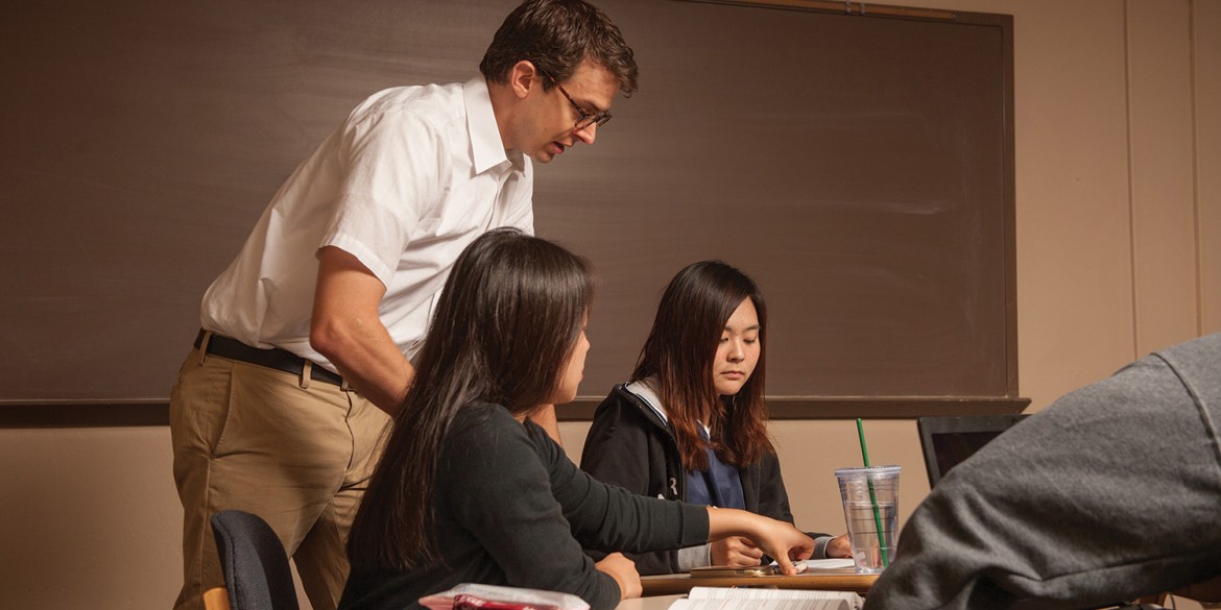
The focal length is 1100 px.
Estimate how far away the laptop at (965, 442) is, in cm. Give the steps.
Edge pixels: (930, 486), (1026, 414)
Physical size ≈ 17.8 cm
Size in pixels = sqrt((1026 - 930)^2 + (486 - 414)^2) = 120 px
Depth = focal length * physical size / size in pixels = 1100 * 17.8 / 120 = 163.2 cm
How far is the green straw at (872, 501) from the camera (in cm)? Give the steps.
Edge pixels: (858, 417), (886, 566)
Physical size ≈ 21.1 cm
Size in pixels = sqrt((886 - 858)^2 + (566 - 417)^2) = 152 px
Depth = focal length * physical size / size in pixels = 1100 * 21.1 / 152 = 152.7 cm
